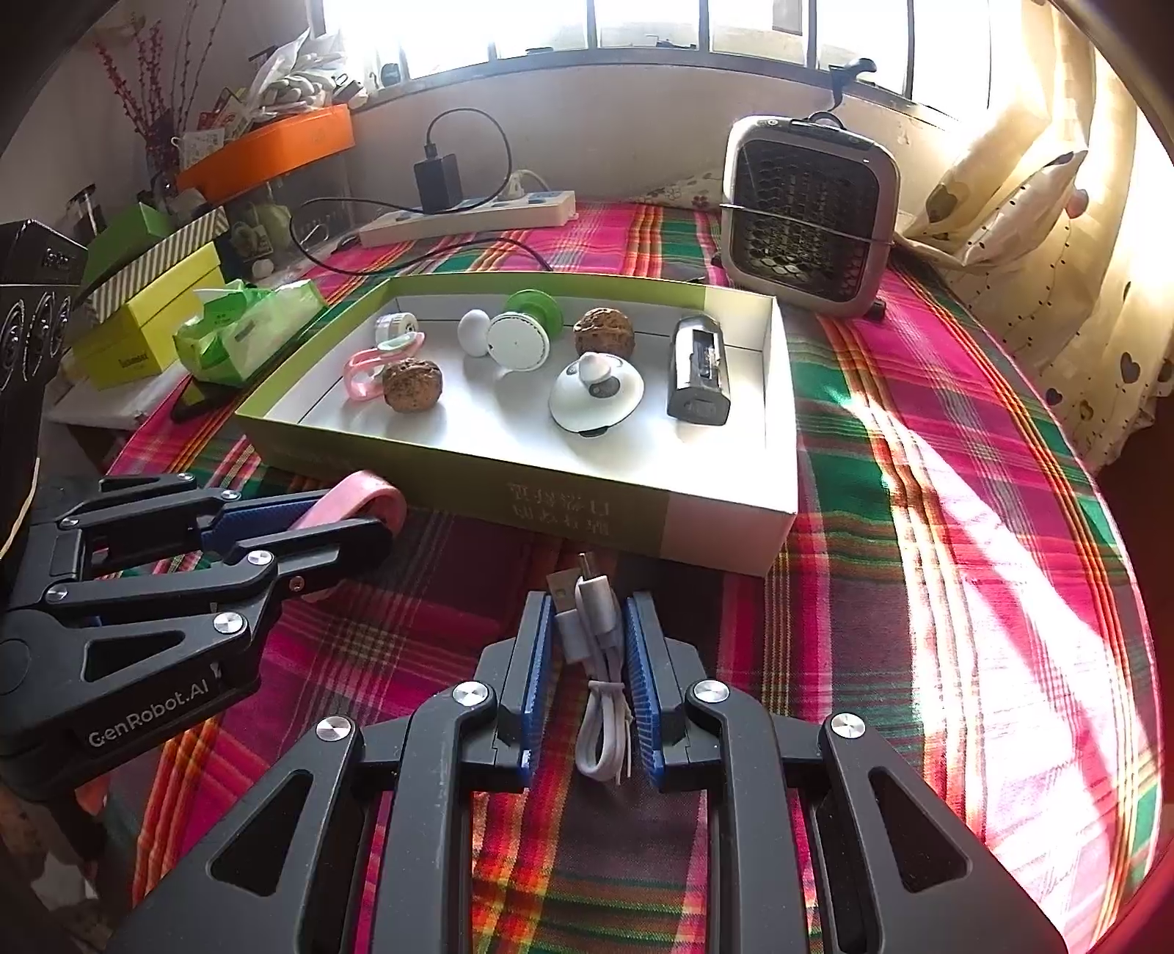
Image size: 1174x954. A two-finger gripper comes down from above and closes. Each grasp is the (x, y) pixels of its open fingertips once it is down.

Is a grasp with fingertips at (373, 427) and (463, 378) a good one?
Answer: Yes

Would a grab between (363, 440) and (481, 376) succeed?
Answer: Yes

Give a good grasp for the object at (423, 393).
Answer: [[365, 426], [473, 379]]

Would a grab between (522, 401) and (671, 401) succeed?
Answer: No

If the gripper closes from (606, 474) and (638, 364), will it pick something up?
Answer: Yes

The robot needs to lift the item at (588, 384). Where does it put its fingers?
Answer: [[540, 389], [649, 440]]

